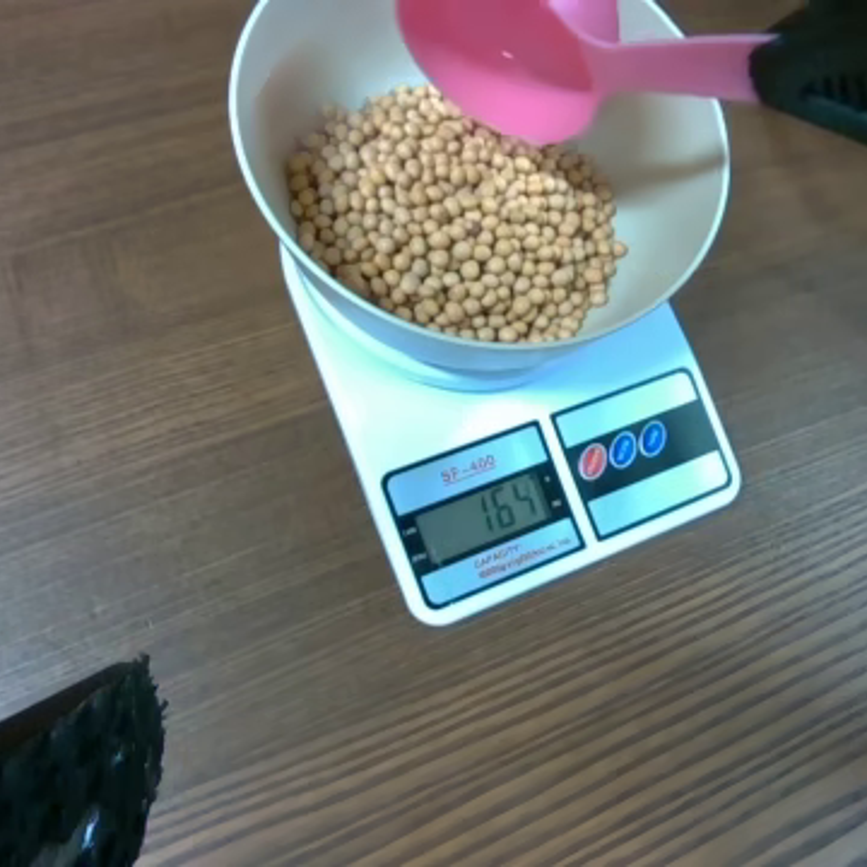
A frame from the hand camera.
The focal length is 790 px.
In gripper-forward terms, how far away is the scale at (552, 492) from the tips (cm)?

It's 20.4 cm.

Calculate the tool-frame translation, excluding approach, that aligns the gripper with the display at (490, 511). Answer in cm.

In the tool frame, pointing the fingers straight at the display at (490, 511) calls for a shift of 2.0 cm to the left and 9.2 cm down.

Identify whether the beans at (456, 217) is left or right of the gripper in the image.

Left!

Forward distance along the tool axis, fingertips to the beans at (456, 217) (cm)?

Roughly 23.6 cm.

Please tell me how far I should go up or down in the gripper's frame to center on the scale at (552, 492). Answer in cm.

The gripper's vertical error to the scale at (552, 492), expressed in its own frame, is 8.8 cm down.

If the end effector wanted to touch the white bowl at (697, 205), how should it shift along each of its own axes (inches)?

You'd move 2.2 in to the right, 0.9 in up and 8.6 in forward.

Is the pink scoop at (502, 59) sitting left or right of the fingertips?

I'd say left.

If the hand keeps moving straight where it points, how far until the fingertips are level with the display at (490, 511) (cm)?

Approx. 19.6 cm.

